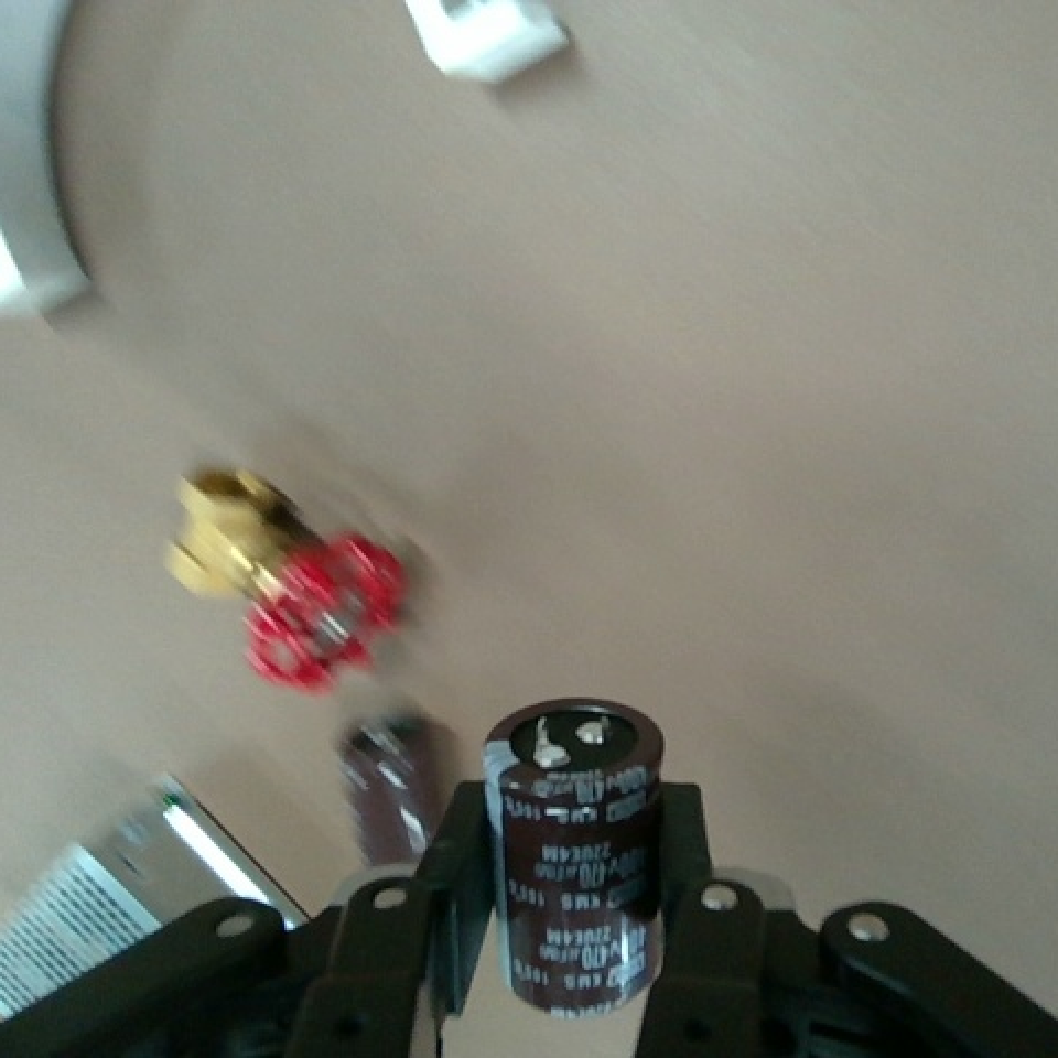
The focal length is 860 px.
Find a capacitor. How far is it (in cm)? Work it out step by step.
Location: (569, 761)
Endpoints: (574, 699), (574, 1017)
Span in the image = 1017 - 699 = 318 px
Physical span ≈ 5.4 cm
Distance from the camera = focal length * physical span / span in the image = 860 * 5.4 / 318 = 14.6 cm
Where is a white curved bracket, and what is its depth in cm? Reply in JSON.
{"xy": [472, 38], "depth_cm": 19.9}
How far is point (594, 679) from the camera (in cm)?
27.0
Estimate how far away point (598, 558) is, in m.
0.257
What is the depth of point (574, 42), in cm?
21.7
